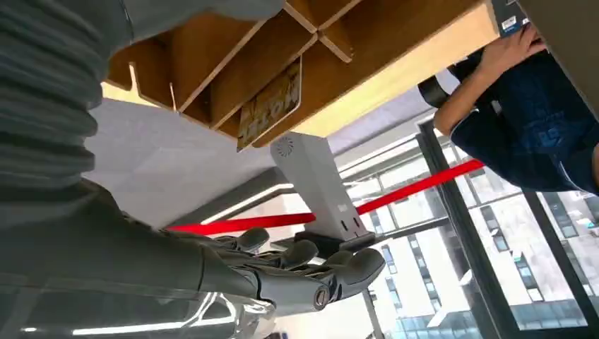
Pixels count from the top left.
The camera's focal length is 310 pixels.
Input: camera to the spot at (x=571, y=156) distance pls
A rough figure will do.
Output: 0.66 m
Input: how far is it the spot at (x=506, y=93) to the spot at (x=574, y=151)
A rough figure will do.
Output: 0.20 m
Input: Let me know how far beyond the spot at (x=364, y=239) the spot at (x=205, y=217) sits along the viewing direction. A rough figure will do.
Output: 1.60 m
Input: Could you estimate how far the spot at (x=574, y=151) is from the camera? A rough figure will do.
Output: 0.66 m
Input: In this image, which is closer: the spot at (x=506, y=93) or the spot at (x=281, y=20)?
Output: the spot at (x=281, y=20)
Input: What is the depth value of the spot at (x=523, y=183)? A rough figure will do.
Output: 0.77 m
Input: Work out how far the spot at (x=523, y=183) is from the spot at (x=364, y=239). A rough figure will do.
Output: 0.61 m
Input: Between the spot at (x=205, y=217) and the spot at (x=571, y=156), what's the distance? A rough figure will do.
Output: 2.67 m
